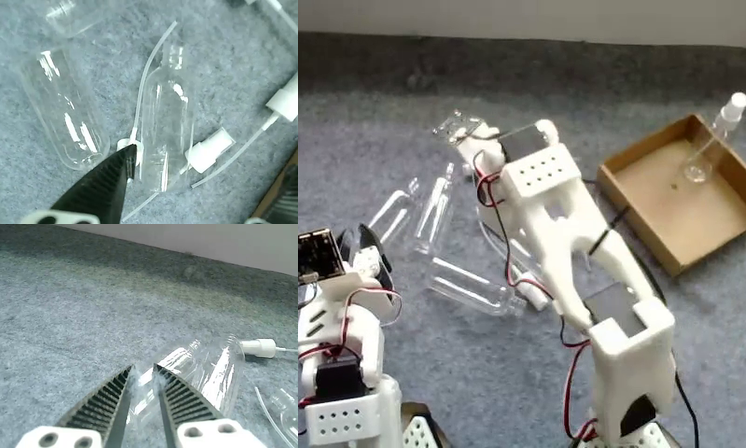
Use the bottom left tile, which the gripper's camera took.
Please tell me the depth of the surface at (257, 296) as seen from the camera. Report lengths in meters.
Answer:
0.351
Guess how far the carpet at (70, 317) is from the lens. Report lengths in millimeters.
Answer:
279
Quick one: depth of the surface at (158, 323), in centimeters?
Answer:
28.6
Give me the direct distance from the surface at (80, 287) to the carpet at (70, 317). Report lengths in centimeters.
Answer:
6.9
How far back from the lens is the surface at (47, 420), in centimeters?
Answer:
18.9
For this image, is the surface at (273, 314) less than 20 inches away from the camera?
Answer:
yes
